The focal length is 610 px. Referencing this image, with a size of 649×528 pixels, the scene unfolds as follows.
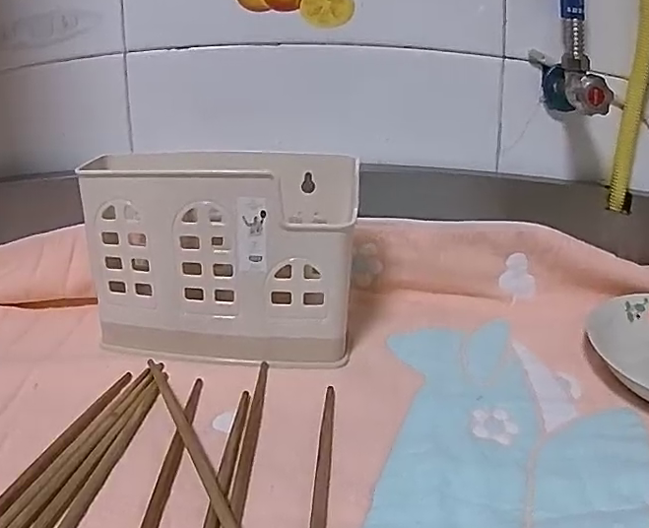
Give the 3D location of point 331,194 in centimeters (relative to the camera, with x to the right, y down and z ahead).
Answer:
(0.6, -5.1, 44.4)

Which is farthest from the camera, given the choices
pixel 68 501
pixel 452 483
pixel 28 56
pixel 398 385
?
pixel 28 56

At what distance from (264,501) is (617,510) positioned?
20.2 cm

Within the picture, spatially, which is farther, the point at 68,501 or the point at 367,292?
the point at 367,292

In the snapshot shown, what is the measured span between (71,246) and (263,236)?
0.692 ft

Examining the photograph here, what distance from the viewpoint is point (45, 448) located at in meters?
0.323

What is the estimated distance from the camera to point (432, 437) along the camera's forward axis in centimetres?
36.1

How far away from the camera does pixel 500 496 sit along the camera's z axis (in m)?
0.310

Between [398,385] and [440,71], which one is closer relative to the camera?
[398,385]

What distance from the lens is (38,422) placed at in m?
0.352

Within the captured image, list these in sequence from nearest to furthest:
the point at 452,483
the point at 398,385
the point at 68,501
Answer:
the point at 68,501 < the point at 452,483 < the point at 398,385

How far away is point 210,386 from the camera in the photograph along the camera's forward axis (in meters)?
0.401

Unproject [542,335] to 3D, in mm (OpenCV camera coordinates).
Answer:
(187, 54, 493)

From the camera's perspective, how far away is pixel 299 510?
0.968 feet

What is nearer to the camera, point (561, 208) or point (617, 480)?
point (617, 480)

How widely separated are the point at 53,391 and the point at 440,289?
13.30 inches

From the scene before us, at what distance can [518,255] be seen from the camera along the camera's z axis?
53.4 centimetres

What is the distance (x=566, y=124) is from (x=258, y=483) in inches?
16.62

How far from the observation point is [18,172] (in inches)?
20.90

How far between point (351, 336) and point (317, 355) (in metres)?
0.055

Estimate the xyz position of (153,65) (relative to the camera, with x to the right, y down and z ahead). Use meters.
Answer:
(-0.144, -0.180, 0.503)

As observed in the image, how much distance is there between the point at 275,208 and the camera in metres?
0.390

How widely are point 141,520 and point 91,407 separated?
112mm
